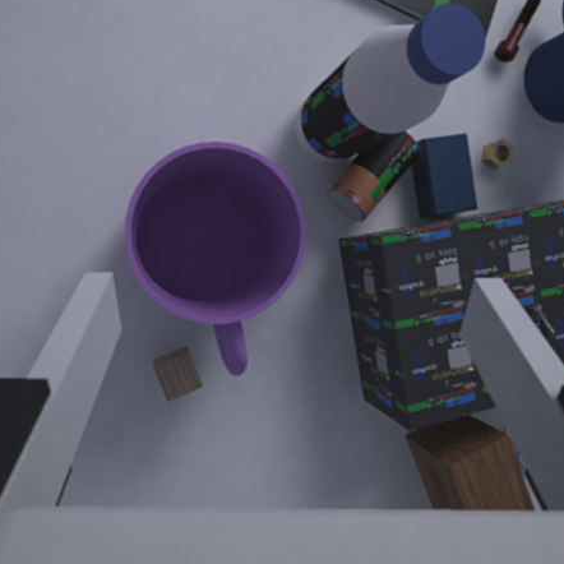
required lateral move for the block at pixel x=176, y=373: Left
the block at pixel x=468, y=466 side relative to gripper (left/right): Right
end effector to the bottle at pixel x=389, y=83 axial: 12.1 cm
forward fingertip travel left to the bolt at pixel x=542, y=318: 12.9 cm
distance, fingertips to the box at pixel x=540, y=263: 23.6 cm
Wrist camera up/down from the gripper axis toward the block at pixel x=176, y=373: Down
the block at pixel x=176, y=373 z distance from camera: 32.0 cm
